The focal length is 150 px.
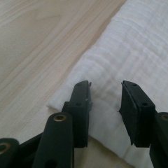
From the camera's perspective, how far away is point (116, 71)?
0.405 feet

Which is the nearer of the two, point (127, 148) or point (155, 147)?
point (155, 147)

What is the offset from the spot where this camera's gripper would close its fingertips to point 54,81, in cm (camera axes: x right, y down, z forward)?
(-3.9, -1.0, 1.0)

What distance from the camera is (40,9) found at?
152 millimetres

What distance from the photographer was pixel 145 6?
16.7 cm

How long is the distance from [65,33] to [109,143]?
0.103 metres

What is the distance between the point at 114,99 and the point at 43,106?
0.172 feet

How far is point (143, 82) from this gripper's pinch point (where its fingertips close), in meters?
0.043

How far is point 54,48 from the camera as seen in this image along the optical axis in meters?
0.135

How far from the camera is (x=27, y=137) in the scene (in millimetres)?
104

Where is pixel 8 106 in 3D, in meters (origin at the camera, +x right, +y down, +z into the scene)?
(-0.054, 0.016, 0.111)

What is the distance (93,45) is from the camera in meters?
0.141

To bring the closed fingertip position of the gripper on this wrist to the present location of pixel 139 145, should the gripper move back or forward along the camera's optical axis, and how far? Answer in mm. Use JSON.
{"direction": "back", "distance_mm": 38}

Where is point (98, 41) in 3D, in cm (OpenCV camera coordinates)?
(1.4, -4.0, 14.2)

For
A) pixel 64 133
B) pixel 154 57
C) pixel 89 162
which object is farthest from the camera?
pixel 154 57

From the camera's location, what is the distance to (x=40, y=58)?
130 mm

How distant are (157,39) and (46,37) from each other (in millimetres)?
110

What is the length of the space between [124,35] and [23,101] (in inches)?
4.25

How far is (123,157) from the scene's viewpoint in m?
0.106

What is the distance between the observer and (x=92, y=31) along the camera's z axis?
0.149 meters

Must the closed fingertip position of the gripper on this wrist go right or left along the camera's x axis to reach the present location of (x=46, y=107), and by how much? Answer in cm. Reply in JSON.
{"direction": "left", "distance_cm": 4.3}

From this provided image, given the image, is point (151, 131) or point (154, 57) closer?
point (151, 131)

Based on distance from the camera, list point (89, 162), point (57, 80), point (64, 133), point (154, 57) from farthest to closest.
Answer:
1. point (154, 57)
2. point (57, 80)
3. point (89, 162)
4. point (64, 133)

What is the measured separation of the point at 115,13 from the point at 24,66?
11.0cm

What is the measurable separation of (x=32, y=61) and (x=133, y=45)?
0.093 meters

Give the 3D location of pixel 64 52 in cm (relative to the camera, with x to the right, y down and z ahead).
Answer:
(-1.7, -2.7, 13.5)
